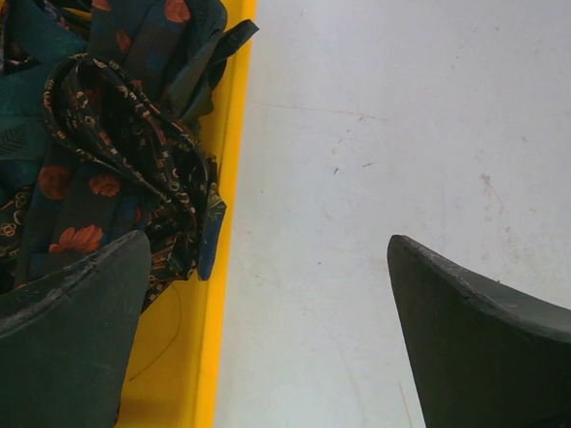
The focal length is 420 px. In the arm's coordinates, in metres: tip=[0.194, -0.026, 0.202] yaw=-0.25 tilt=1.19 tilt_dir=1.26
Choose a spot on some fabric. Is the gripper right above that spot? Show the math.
Fabric: pixel (127, 181)
Spot straight below the gripper: (228, 290)
Error right in the picture ≈ -0.074 m
Error up in the picture ≈ 0.066 m
Picture right, in the arm's axes = (cos(yaw), sin(yaw)) = (cos(-0.25), sin(-0.25)) = (0.969, -0.247)
Picture up, in the arm's axes = (-sin(yaw), cos(yaw)) = (0.247, 0.969)
Move = error right × picture right + error up × picture up = -0.074 × (0.969, -0.247) + 0.066 × (0.247, 0.969) = (-0.055, 0.082) m
Target = tip + move = (0.194, -0.026) + (-0.055, 0.082) = (0.139, 0.056) m
Length of the move = √((-0.055)² + 0.082²) = 0.099 m
Lined up (within 0.02 m)? 0.099 ≥ 0.02, so no
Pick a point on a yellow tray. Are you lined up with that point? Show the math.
Yellow tray: pixel (170, 388)
Spot straight below the gripper: (228, 290)
Error right in the picture ≈ -0.042 m
Error up in the picture ≈ -0.072 m
Picture right, in the arm's axes = (cos(yaw), sin(yaw)) = (cos(-0.25), sin(-0.25)) = (0.969, -0.247)
Picture up, in the arm's axes = (-sin(yaw), cos(yaw)) = (0.247, 0.969)
Move = error right × picture right + error up × picture up = -0.042 × (0.969, -0.247) + (-0.072) × (0.247, 0.969) = (-0.058, -0.059) m
Target = tip + move = (0.194, -0.026) + (-0.058, -0.059) = (0.136, -0.085) m
Length of the move = √((-0.058)² + (-0.059)²) = 0.083 m
Lined up (within 0.02 m)? 0.083 ≥ 0.02, so no
